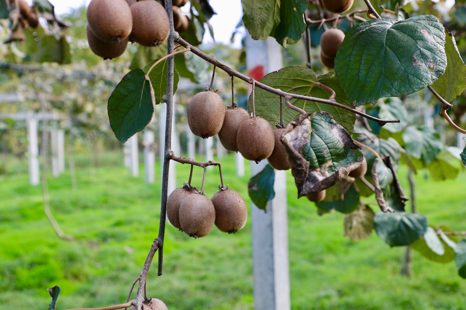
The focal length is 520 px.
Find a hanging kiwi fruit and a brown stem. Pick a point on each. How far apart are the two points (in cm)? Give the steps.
Hanging kiwi fruit: at (206, 114), depth: about 66.2 cm
Brown stem: at (275, 89), depth: about 63.2 cm
Offset across the image: about 9.0 cm
Depth offset = 66.2 - 63.2 = 3.0 cm
Total distance = sqrt(offset across the image^2 + depth offset^2) = sqrt(9.0^2 + 3.0^2) = 9.5 cm
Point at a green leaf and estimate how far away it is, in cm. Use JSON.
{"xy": [391, 57], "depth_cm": 65.5}
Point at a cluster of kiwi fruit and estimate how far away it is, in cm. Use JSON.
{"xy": [237, 129], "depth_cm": 68.5}
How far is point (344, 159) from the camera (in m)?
0.62
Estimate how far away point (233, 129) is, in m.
0.69
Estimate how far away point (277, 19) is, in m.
0.80
